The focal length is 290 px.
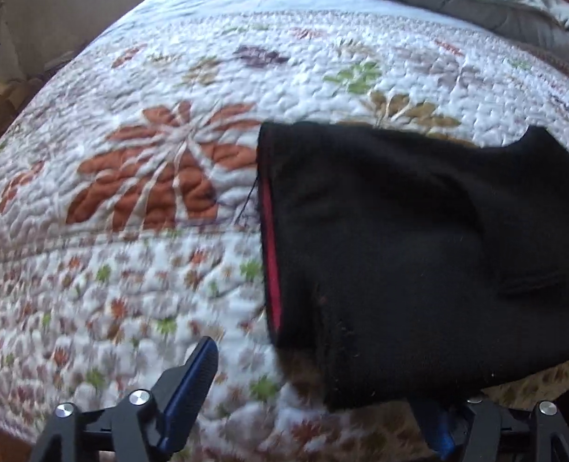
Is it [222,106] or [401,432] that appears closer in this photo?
[401,432]

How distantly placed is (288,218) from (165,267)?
0.279 ft

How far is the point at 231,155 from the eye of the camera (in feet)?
0.710

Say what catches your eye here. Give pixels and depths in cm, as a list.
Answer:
- floral quilt [143,235]: 18.1 cm

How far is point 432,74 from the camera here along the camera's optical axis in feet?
1.036

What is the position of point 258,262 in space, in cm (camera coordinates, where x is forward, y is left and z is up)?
(17.1, 1.6, -1.9)

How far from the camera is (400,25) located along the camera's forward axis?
1.597ft

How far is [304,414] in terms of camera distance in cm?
12.0

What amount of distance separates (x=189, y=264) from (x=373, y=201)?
0.114 m

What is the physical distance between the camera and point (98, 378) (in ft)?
0.413

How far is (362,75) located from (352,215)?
249 millimetres

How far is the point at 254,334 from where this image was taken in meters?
0.143

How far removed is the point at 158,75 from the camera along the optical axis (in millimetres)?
314

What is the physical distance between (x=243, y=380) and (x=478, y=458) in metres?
0.115

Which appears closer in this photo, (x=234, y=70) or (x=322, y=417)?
(x=322, y=417)

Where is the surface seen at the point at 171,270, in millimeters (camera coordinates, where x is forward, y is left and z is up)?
(166, 71, -23)

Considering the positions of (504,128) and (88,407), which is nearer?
(88,407)

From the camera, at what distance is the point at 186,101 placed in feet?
0.846
